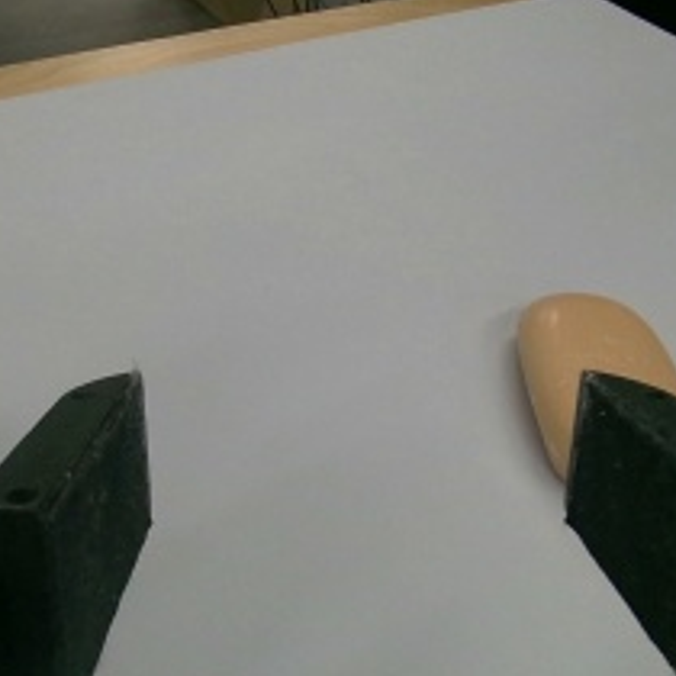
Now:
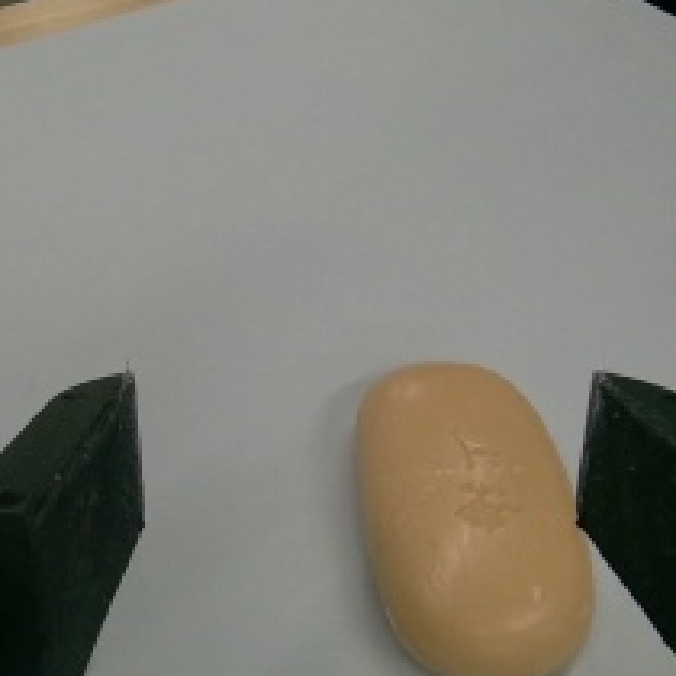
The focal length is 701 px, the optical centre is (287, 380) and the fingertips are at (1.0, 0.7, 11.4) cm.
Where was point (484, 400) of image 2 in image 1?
[610, 327]
